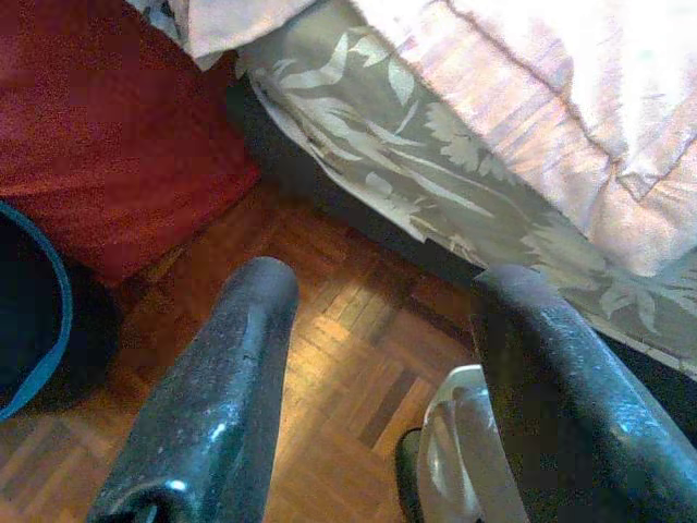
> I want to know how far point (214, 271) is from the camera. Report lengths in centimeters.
Its depth is about 74.5 centimeters.
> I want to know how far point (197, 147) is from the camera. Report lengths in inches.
Its depth is about 25.8 inches.
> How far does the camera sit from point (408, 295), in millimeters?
About 692 millimeters from the camera.
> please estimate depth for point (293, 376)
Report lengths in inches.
That's 26.4 inches.
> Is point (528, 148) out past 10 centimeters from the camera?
yes
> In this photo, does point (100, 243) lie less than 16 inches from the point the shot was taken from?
no
